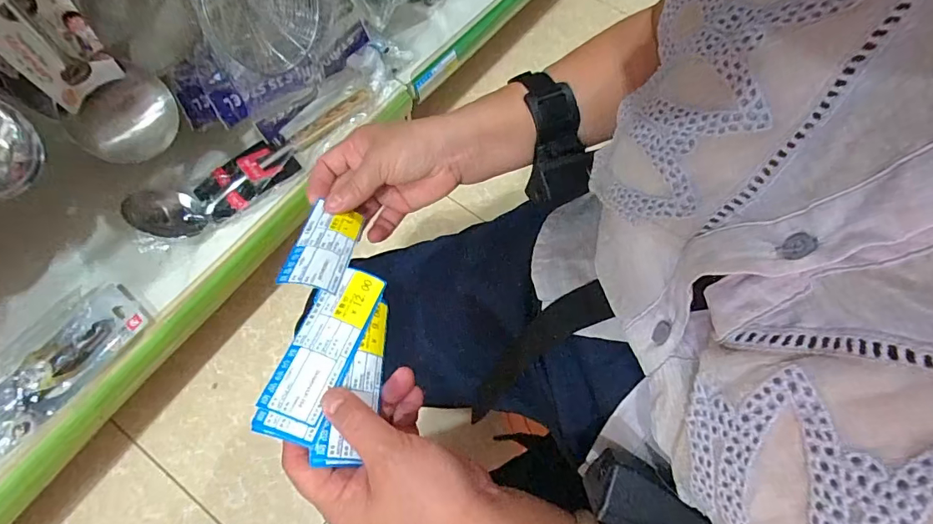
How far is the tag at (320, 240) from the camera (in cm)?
31.8
